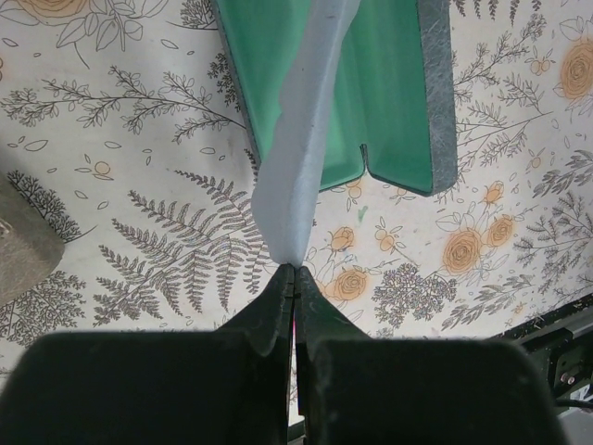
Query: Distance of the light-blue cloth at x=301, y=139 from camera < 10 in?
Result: Yep.
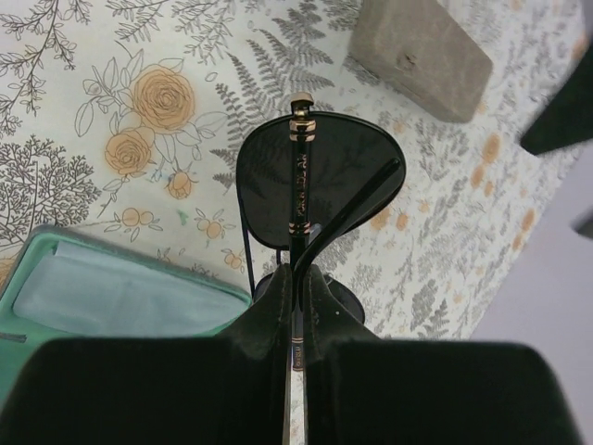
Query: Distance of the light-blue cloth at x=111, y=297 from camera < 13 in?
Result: Yep.
